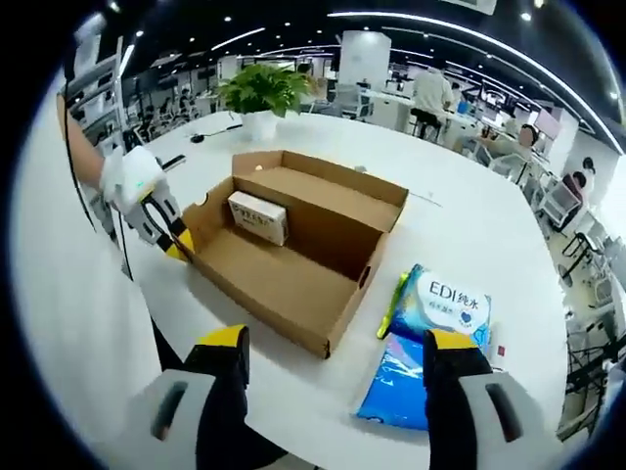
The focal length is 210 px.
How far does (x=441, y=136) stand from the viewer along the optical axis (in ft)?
7.793

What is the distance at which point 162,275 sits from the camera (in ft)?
0.920

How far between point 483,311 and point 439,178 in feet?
1.658

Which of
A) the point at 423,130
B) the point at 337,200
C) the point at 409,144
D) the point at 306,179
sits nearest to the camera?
the point at 337,200

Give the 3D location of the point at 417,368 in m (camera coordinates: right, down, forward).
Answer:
(0.089, 0.130, 0.165)

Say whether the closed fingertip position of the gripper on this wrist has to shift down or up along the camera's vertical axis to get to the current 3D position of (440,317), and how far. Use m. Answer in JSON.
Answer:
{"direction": "down", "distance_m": 0.033}

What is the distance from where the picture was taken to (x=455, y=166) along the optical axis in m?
0.685

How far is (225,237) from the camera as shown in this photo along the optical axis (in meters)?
0.347

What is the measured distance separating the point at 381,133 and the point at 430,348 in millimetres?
990

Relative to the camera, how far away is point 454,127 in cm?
220.6

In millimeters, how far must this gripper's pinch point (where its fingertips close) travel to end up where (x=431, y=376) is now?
68

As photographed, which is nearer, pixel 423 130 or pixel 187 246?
pixel 187 246

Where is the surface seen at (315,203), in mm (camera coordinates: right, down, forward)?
(-19, -51, 284)

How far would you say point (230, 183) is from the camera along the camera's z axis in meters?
0.333

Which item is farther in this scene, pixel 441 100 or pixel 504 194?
pixel 441 100

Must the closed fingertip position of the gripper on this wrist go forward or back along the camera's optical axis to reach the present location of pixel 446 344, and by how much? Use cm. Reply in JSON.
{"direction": "back", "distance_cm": 4.6}

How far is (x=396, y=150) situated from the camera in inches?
28.32

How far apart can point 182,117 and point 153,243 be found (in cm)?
573.0

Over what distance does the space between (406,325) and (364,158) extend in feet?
1.812

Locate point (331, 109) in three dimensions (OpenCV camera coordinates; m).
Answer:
(0.031, -1.849, 2.516)

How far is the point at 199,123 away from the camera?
3.646ft

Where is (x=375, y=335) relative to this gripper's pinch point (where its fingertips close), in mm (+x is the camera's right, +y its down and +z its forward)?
(49, 70, 119)

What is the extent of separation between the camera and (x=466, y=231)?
1.325 ft

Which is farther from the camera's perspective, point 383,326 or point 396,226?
point 396,226

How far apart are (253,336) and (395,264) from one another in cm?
24.5

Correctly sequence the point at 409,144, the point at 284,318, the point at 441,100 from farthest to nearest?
the point at 441,100, the point at 409,144, the point at 284,318

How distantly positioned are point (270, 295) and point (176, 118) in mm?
5792
